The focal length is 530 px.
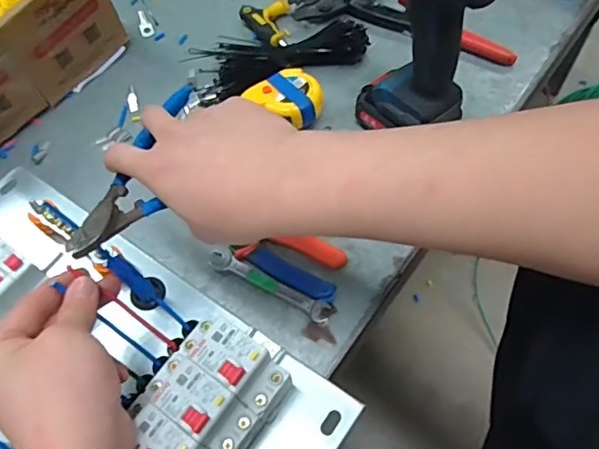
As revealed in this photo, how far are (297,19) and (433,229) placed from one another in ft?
1.55

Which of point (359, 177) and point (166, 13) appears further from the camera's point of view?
point (166, 13)

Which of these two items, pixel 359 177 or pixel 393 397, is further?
pixel 393 397

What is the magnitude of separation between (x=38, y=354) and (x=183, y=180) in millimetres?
132

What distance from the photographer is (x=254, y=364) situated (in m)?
0.35

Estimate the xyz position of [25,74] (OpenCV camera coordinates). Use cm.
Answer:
(-29.1, -15.9, 55.3)

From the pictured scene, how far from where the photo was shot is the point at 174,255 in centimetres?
50.2

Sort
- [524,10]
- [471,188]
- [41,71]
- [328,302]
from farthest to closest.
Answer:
1. [524,10]
2. [41,71]
3. [328,302]
4. [471,188]

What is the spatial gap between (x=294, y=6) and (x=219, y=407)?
0.51 meters

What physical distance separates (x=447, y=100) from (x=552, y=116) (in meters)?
0.25

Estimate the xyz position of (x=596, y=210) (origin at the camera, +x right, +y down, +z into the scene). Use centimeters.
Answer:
(13.0, -0.6, 23.2)

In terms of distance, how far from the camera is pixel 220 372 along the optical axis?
0.35 m

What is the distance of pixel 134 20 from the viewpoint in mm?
671

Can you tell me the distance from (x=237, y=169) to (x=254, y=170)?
1.3cm

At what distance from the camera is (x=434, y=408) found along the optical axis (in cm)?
82.2

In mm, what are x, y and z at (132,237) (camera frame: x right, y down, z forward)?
(-160, 12, 501)

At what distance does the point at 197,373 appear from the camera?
0.35 metres

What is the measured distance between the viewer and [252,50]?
591 millimetres

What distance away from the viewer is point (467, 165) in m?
0.25

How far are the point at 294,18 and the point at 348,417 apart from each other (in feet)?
1.56

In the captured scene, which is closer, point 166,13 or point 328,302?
point 328,302

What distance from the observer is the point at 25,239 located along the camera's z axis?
0.50 metres

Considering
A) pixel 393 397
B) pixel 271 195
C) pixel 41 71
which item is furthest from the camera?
pixel 393 397
